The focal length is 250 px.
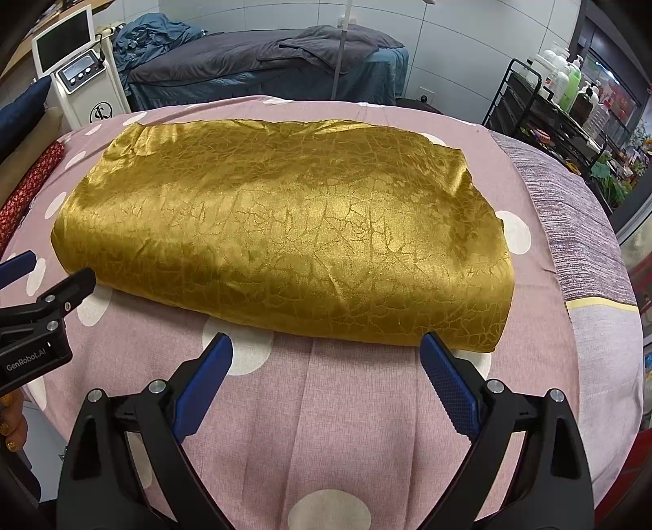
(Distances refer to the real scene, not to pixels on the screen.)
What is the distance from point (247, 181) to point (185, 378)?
163 millimetres

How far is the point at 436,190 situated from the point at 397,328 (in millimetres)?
146

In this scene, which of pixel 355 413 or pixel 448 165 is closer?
pixel 355 413

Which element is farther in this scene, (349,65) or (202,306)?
(349,65)

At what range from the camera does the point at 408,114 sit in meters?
0.42

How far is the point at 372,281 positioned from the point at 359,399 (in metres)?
0.10

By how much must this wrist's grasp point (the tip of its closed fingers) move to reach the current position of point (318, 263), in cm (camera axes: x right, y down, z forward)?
(-0.5, -3.8, 3.8)

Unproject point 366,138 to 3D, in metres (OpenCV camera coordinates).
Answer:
(0.048, -0.144, 0.256)

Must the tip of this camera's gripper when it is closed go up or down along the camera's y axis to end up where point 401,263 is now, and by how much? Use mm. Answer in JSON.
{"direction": "up", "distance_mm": 38}

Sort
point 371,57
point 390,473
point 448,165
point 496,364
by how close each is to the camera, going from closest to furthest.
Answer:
1. point 390,473
2. point 496,364
3. point 448,165
4. point 371,57

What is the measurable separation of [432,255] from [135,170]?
0.33 m

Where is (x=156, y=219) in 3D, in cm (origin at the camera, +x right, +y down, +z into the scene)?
(-14.2, -3.9, 17.6)

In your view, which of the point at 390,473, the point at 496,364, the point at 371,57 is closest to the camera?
the point at 390,473

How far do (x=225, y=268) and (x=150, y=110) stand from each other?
0.67m

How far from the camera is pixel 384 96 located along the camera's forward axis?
802mm

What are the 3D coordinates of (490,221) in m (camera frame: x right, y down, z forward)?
(0.161, -0.042, 0.202)

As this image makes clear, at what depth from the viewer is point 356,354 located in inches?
8.21

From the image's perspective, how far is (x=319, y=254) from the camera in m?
0.17

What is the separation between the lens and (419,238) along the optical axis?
175 millimetres

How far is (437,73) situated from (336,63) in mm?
761

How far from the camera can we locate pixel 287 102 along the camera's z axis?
1.490ft

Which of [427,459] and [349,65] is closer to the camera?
[427,459]

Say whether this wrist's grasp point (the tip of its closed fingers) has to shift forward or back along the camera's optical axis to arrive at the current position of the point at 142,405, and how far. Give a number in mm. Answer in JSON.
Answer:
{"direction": "back", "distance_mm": 76}

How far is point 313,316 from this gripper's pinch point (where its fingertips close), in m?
0.04

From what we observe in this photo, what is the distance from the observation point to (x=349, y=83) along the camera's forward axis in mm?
711

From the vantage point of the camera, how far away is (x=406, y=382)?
19.3 centimetres

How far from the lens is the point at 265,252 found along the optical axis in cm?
16.8
